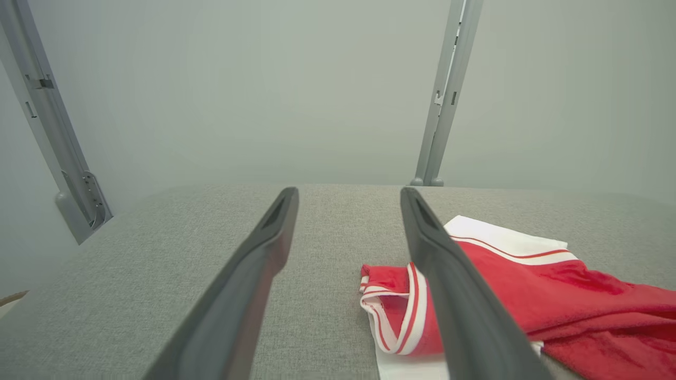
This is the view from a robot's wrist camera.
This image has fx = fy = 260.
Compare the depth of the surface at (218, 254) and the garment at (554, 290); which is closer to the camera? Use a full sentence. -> From the camera's viewpoint, the closer of the surface at (218, 254) and the garment at (554, 290) is the garment at (554, 290).
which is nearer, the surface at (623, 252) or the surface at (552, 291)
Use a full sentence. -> Depth-wise, of the surface at (623, 252) and the surface at (552, 291), the nearer is the surface at (552, 291).
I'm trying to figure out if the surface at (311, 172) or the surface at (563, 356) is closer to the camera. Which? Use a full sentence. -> Depth-wise, of the surface at (311, 172) and the surface at (563, 356), the nearer is the surface at (563, 356).
